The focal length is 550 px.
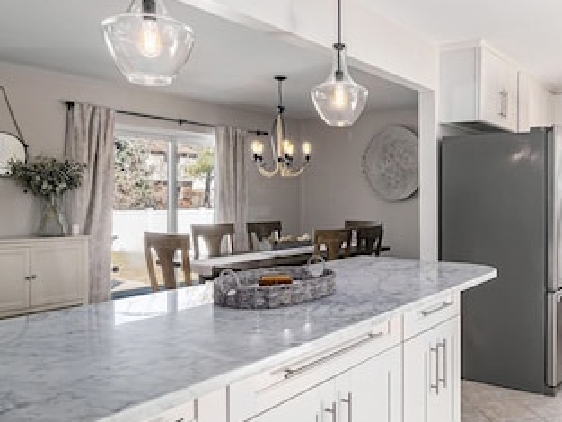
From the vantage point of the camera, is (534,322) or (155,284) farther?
(155,284)

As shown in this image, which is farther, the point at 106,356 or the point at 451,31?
the point at 451,31

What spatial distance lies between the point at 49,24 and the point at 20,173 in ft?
5.51

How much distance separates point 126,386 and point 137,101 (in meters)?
5.13

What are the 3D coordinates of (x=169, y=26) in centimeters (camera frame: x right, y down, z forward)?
(-33, -56, 173)

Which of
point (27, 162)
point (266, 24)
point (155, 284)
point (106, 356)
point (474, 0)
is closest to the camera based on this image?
point (106, 356)

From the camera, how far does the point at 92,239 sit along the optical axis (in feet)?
18.1

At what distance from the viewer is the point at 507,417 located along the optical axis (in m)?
3.12

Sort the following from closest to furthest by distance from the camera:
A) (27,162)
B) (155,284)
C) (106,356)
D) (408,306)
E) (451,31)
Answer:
1. (106,356)
2. (408,306)
3. (451,31)
4. (155,284)
5. (27,162)

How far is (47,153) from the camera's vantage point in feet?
17.7

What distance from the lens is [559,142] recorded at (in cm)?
345

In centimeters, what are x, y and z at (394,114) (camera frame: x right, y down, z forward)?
(146, -124, 689)

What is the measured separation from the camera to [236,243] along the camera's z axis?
677cm

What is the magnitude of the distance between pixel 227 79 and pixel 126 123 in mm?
1272

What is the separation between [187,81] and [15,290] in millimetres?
2351

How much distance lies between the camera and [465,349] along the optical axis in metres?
3.83

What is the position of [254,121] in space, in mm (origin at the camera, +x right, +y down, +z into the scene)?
(-311, -1158, 7208)

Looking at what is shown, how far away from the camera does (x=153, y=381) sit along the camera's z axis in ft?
4.06

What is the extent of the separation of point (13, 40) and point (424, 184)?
3203mm

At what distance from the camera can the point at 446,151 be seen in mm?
3890

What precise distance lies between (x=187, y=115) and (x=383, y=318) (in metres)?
5.01

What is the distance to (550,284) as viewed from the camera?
3410mm

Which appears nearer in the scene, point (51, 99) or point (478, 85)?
point (478, 85)
